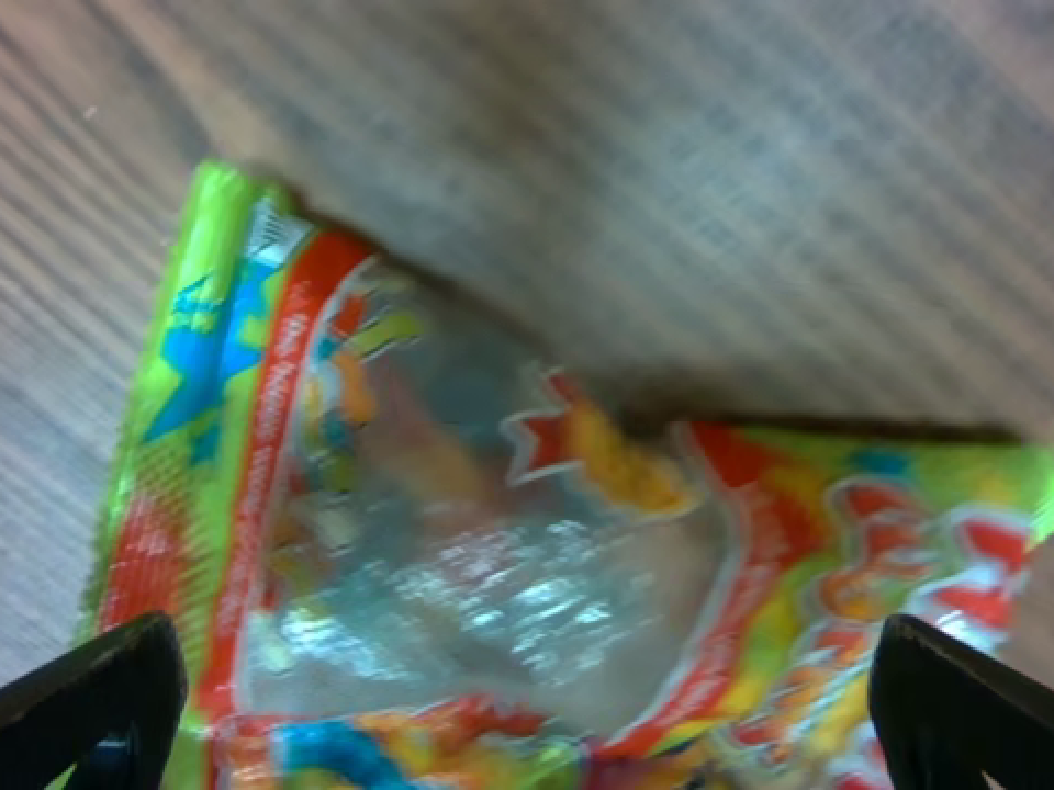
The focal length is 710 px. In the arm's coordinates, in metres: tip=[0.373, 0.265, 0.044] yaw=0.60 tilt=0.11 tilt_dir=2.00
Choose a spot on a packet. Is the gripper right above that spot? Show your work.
Packet: pixel (497, 595)
Spot straight below the gripper: (519, 528)
Offset right in the image ≈ -0.003 m
Offset up in the image ≈ -0.012 m
Image right, in the arm's axes = (cos(yaw), sin(yaw)) = (cos(0.60), sin(0.60)) = (0.825, 0.565)
Image up, in the arm's axes = (-sin(yaw), cos(yaw)) = (-0.565, 0.825)
Move = offset right · image right + offset up · image up = -0.003 · (0.825, 0.565) + (-0.012) · (-0.565, 0.825) = (0.004, -0.012) m
Target = tip + move = (0.373, 0.265) + (0.004, -0.012) = (0.377, 0.253) m
Distance to move = √(0.004² + (-0.012)²) = 0.013 m
Lined up (within 0.02 m)? 0.013 < 0.02, so yes
